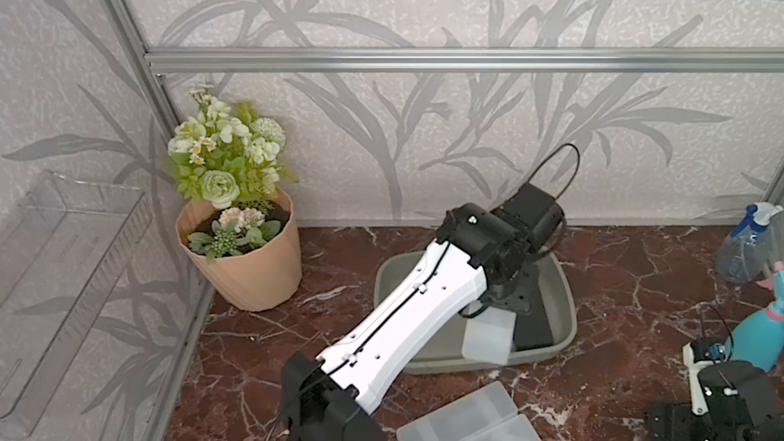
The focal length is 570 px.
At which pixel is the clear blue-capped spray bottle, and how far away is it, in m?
(741, 258), 1.164 m
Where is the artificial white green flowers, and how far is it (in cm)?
(226, 162), 92.4 cm
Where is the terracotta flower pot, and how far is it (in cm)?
(267, 272), 95.9 cm
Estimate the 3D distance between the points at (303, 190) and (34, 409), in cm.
70.0
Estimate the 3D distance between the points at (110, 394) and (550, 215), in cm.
76.0
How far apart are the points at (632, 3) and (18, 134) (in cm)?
90.3
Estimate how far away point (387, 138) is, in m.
1.114
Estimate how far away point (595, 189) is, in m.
1.216
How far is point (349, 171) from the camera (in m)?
1.167
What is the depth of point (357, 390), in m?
0.513
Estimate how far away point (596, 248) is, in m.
1.194
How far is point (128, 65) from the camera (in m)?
0.940
